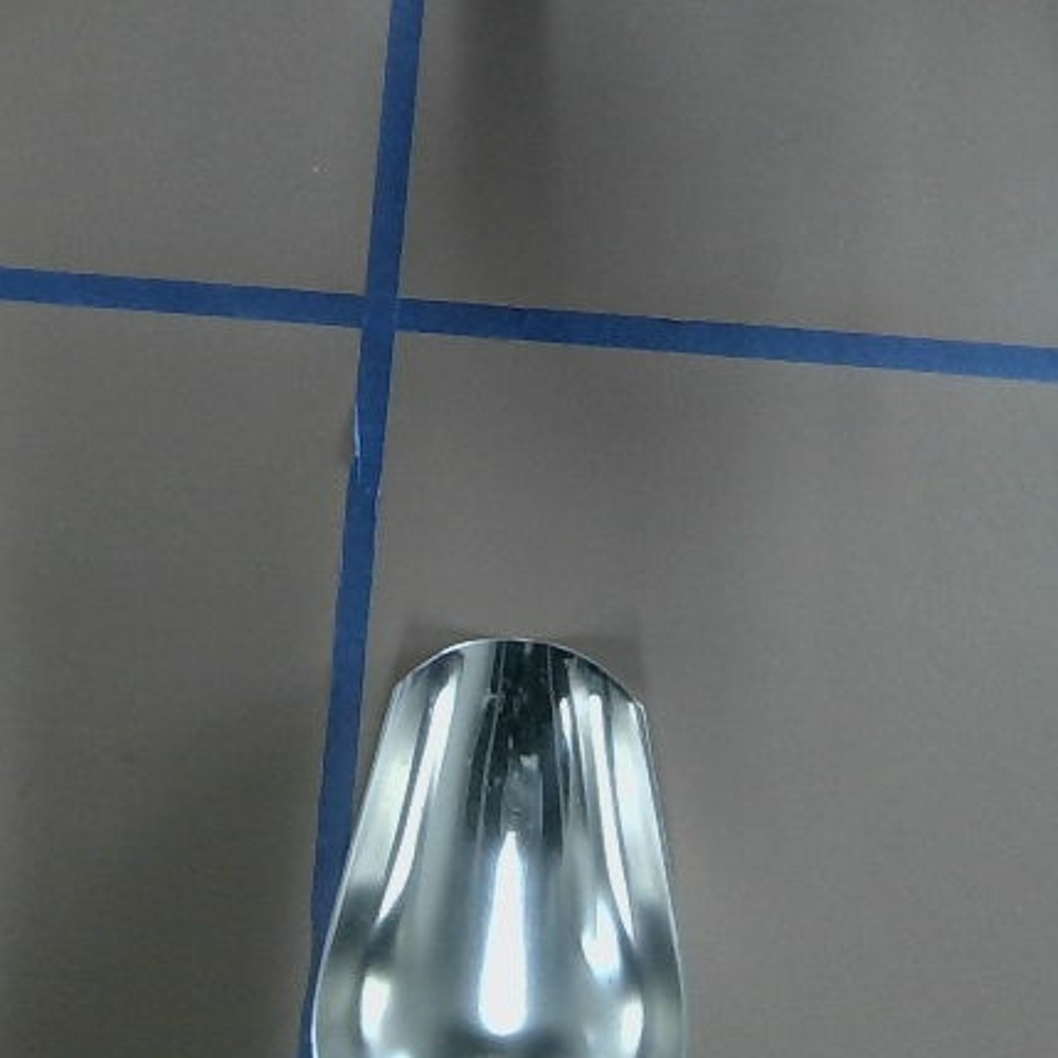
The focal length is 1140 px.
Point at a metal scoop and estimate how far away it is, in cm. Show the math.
Pixel: (504, 928)
Edge pixels: (348, 860), (664, 860)
Apparent size = 664 − 348 = 316 px
True size ≈ 8.8 cm
Distance from the camera = focal length × true size ÷ apparent size = 1140 × 8.8 ÷ 316 = 31.7 cm
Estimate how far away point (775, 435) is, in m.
0.340
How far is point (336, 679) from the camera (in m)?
0.339
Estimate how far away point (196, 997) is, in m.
0.336
